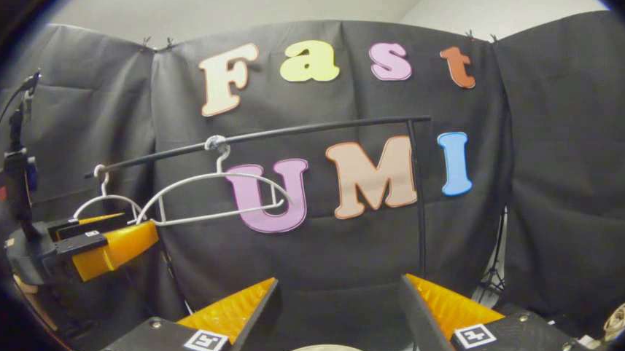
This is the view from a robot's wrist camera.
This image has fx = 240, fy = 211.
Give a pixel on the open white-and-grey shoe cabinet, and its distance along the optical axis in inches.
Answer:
Not in this picture.
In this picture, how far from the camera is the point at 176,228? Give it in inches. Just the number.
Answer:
31.6
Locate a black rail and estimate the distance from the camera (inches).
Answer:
277,132, 19.9 inches
